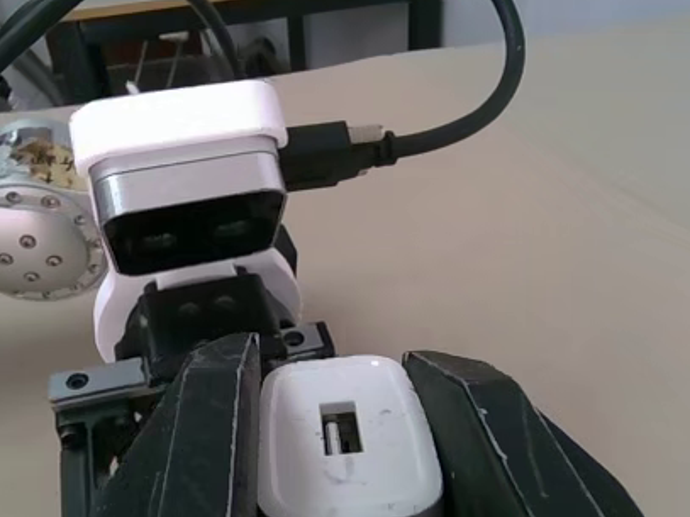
camera-to-spot at pixel (148, 238) distance (inches) ... 6
range to the white charger @ (350, 478) (inches) ... 3
camera range to the spot at pixel (124, 402) (inches) ... 7
